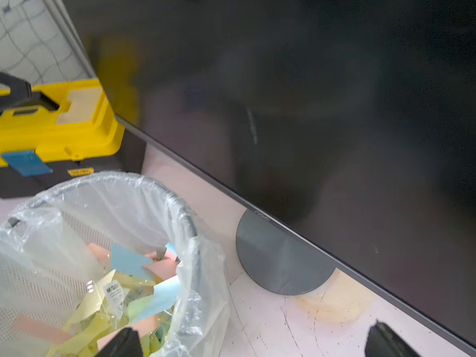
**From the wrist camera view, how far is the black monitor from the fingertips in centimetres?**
14.9 centimetres.

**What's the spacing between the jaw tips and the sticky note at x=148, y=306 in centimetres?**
27.2 centimetres.

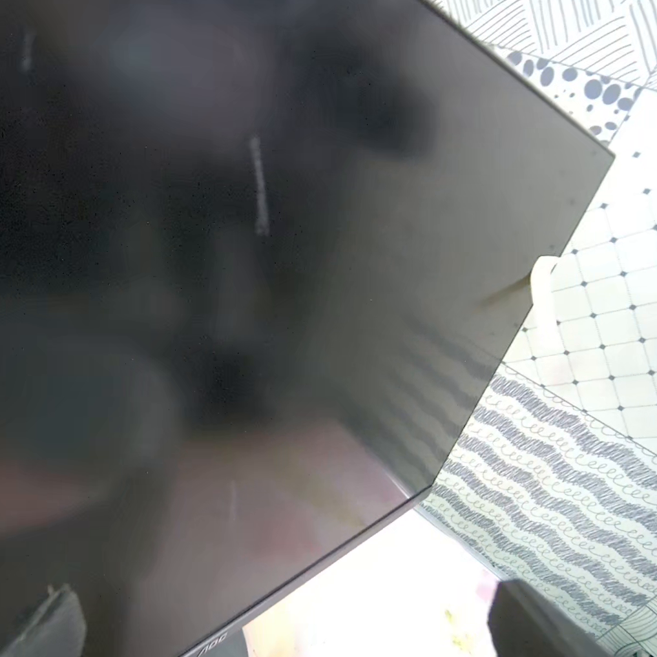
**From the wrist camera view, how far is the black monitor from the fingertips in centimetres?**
9.5 centimetres.

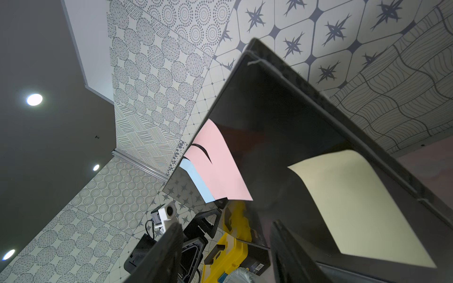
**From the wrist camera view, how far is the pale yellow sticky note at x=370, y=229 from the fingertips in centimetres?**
9.8 centimetres.

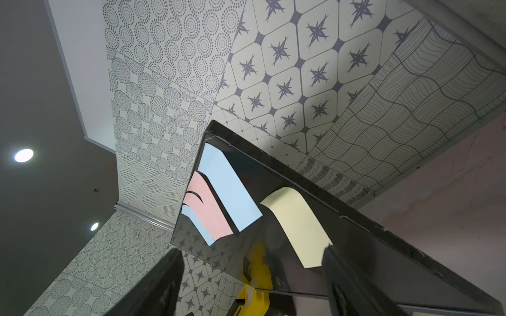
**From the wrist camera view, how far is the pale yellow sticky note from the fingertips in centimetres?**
8.6 centimetres.

